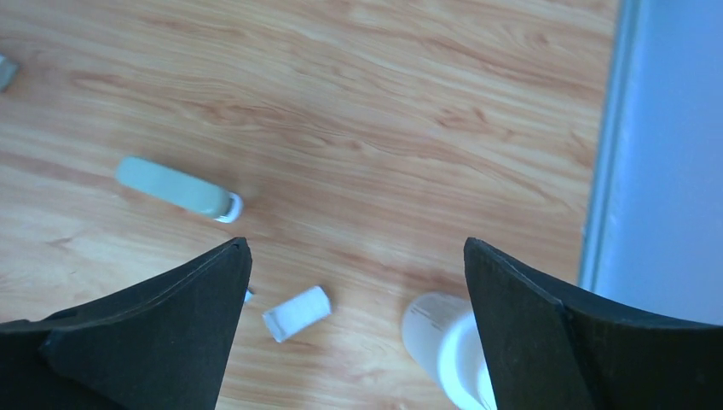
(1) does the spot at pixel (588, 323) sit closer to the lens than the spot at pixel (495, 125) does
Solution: Yep
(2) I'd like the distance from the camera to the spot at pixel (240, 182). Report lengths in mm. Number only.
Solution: 363
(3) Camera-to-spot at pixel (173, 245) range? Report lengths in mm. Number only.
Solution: 348
